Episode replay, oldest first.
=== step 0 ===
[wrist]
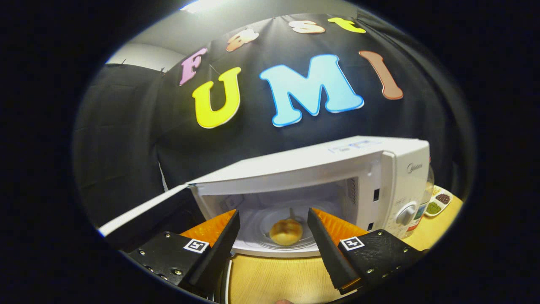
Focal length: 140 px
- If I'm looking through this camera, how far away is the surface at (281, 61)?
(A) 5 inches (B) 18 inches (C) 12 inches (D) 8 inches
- (B) 18 inches
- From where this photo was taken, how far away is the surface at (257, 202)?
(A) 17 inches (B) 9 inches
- (A) 17 inches
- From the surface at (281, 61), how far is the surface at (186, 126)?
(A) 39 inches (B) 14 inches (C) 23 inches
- (C) 23 inches
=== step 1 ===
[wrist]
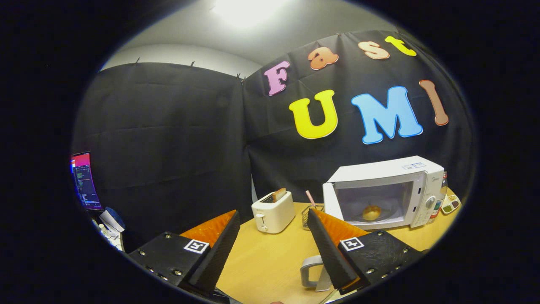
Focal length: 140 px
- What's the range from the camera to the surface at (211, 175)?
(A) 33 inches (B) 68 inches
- (A) 33 inches
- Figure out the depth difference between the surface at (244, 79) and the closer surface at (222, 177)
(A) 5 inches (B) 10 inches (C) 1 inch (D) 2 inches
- (B) 10 inches
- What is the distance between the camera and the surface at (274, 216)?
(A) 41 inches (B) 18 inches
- (B) 18 inches
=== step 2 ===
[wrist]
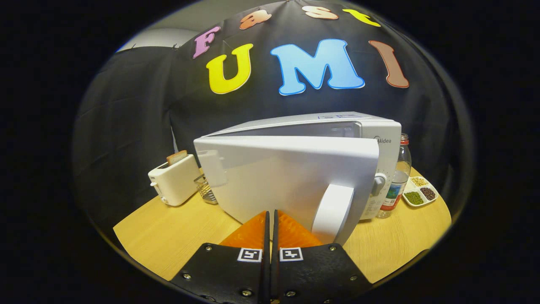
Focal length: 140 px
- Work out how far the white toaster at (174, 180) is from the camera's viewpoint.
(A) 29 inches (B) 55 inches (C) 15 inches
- (C) 15 inches
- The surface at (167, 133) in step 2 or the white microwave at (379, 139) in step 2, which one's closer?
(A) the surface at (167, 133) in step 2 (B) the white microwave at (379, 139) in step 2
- (B) the white microwave at (379, 139) in step 2
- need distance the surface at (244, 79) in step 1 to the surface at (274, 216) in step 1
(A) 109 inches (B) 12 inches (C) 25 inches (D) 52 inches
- (D) 52 inches
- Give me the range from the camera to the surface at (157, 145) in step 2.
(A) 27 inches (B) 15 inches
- (A) 27 inches
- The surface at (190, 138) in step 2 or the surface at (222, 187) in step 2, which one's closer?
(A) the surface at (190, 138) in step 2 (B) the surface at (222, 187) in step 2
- (B) the surface at (222, 187) in step 2
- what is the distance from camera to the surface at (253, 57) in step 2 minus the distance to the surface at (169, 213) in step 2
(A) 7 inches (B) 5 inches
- (B) 5 inches
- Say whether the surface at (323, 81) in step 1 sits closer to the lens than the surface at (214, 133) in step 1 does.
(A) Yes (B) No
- (A) Yes
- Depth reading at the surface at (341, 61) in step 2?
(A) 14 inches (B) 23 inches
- (A) 14 inches
